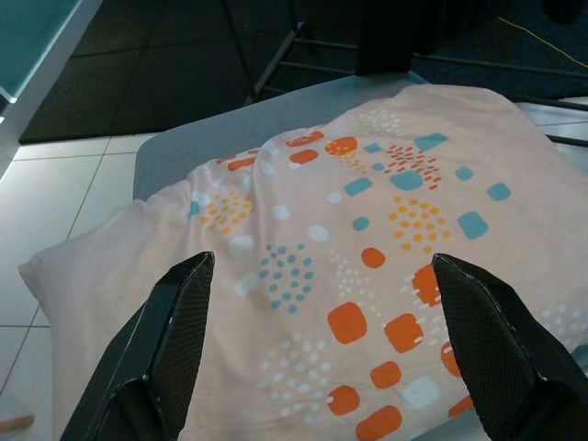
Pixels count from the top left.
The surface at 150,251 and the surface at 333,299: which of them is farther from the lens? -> The surface at 150,251
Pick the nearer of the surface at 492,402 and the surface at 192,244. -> The surface at 492,402
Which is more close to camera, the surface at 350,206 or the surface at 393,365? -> The surface at 393,365
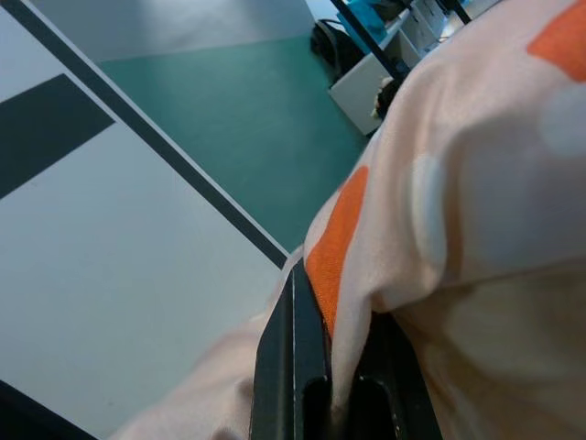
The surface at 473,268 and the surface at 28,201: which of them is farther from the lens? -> The surface at 28,201
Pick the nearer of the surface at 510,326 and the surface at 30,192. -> The surface at 510,326
